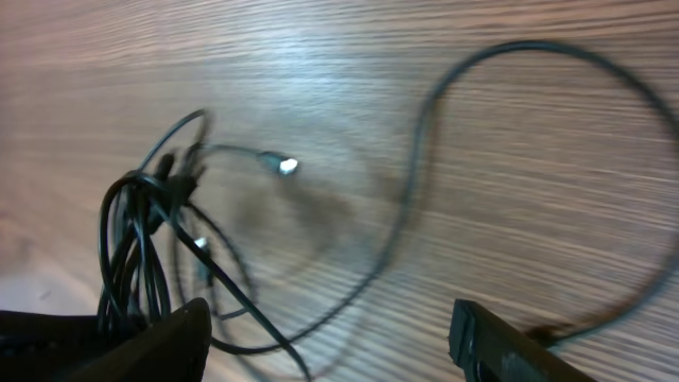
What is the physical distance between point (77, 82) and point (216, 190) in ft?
0.757

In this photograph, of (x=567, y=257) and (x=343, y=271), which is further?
(x=343, y=271)

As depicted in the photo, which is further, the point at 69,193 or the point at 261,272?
the point at 69,193

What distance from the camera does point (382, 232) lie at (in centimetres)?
19.3

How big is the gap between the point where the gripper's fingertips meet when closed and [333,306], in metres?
0.129

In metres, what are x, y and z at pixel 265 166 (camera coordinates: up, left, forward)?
(0.016, 0.048, 0.233)

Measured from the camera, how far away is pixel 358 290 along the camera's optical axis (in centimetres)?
20.7

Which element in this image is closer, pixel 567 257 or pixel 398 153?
pixel 567 257

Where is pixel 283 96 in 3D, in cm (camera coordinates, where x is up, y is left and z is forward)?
(5.9, 3.3, 21.7)

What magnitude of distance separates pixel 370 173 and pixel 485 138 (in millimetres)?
62

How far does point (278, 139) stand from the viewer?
0.734 ft

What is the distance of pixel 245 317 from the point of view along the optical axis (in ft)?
0.862

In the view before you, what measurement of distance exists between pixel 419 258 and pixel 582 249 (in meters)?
0.073

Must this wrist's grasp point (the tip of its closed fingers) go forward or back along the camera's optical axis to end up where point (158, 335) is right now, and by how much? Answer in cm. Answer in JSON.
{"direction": "back", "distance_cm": 2.5}

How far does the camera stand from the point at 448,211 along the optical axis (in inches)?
6.79

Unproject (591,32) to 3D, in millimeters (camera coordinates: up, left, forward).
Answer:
(62, -101, 134)

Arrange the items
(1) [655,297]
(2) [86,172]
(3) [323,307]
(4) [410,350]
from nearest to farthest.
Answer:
(1) [655,297] < (4) [410,350] < (3) [323,307] < (2) [86,172]

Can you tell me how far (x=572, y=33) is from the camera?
0.138 m

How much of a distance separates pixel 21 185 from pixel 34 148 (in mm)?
82

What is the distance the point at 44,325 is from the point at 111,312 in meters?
0.022

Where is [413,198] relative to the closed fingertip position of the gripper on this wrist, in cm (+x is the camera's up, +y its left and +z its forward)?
(3.0, -4.1, 8.7)

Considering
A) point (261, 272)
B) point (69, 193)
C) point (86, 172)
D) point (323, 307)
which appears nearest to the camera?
point (323, 307)

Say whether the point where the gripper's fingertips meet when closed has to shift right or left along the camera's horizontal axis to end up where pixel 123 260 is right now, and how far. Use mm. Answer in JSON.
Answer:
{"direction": "left", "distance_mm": 96}

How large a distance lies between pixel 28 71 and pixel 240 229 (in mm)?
388

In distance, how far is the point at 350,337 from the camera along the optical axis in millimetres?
214

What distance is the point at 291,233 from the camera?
0.749 feet

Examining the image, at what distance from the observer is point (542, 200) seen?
15.0cm
